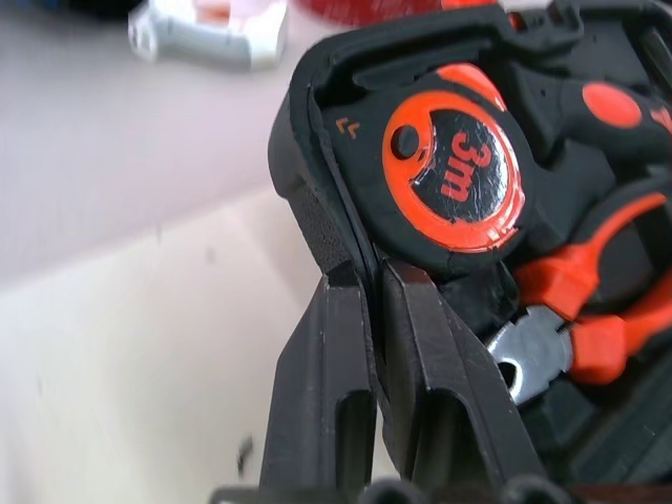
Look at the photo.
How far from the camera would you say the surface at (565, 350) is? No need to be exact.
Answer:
The surface at (565, 350) sits about 11 cm away.
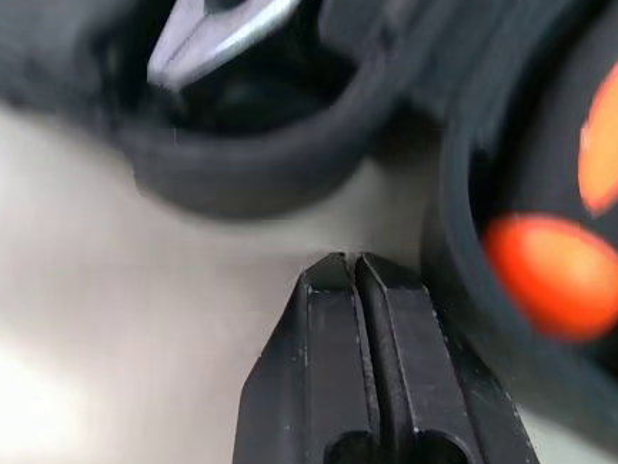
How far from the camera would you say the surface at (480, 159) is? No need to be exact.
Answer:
The surface at (480, 159) sits about 8 cm away.
